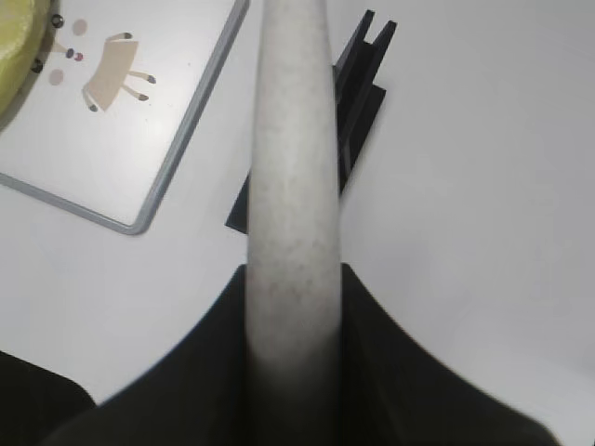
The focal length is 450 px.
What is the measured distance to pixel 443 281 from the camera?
386mm

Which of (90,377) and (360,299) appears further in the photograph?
(90,377)

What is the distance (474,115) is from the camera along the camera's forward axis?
1.264 ft

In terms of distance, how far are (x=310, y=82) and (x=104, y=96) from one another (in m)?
0.303

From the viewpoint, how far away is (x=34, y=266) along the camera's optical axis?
35.4 centimetres

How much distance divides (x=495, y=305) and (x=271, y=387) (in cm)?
35.2

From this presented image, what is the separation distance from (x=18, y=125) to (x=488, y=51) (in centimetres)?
37.8

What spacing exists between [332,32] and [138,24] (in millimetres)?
152

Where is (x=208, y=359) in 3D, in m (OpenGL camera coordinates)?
(-0.015, -0.026, -0.077)

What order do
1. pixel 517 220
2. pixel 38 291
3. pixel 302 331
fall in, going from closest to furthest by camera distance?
pixel 302 331 → pixel 38 291 → pixel 517 220

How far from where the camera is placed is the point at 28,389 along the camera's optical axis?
35.7 cm

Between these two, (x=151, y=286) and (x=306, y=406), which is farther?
(x=151, y=286)

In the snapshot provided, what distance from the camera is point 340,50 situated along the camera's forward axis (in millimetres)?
372

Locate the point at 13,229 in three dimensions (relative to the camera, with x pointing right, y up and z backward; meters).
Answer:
(-0.219, -0.018, -0.352)

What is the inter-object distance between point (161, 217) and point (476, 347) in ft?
0.933

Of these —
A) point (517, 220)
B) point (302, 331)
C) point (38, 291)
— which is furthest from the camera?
point (517, 220)

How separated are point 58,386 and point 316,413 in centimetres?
34.7

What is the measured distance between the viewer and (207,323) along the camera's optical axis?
9.0 centimetres

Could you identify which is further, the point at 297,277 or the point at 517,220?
the point at 517,220

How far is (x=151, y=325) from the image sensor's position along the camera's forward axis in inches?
14.33

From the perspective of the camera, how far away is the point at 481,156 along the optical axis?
38.7 cm

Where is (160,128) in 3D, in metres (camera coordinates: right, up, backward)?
(-0.108, 0.060, -0.356)

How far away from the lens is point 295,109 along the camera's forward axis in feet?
0.306
